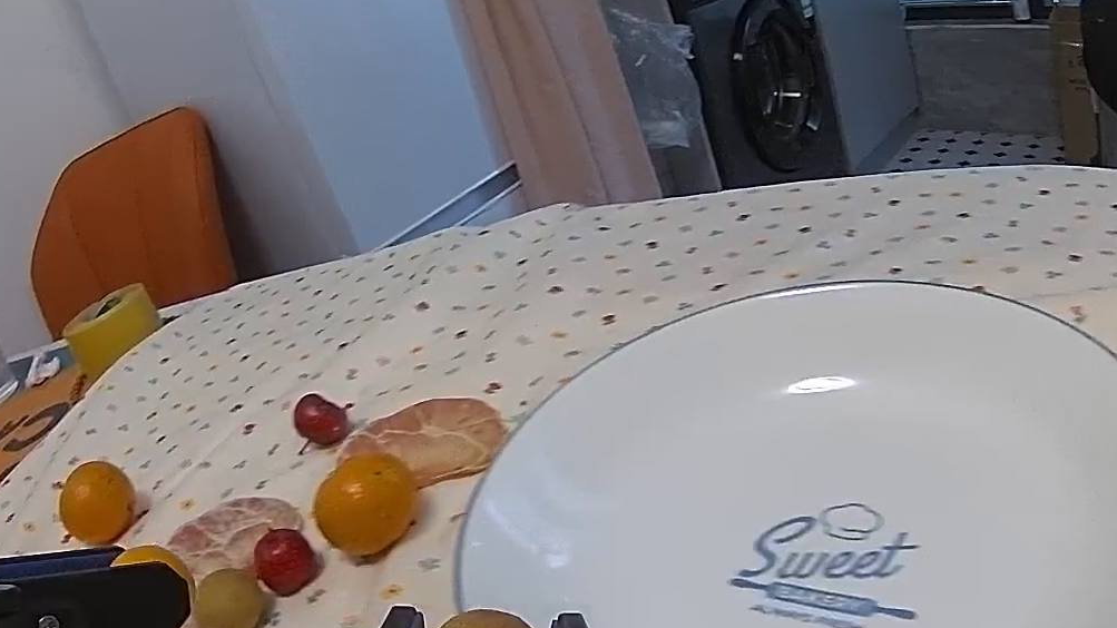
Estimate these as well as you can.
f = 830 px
Someone named the side of the yellow tape roll at 124,320 that the orange at 365,501 is on and got it wrong. Which side did they name, left or right? Left
If the orange at 365,501 were pushed sideways until it fit snugly against the yellow tape roll at 124,320, which way would it travel in the photo, right or left? Left
If I poke the white plate at 915,491 on its left side, will it slide toward the centre of the photo? No
Cropping in from just one edge, from which edge, bottom or top, would the yellow tape roll at 124,320 survive longer than the orange at 365,501? Bottom
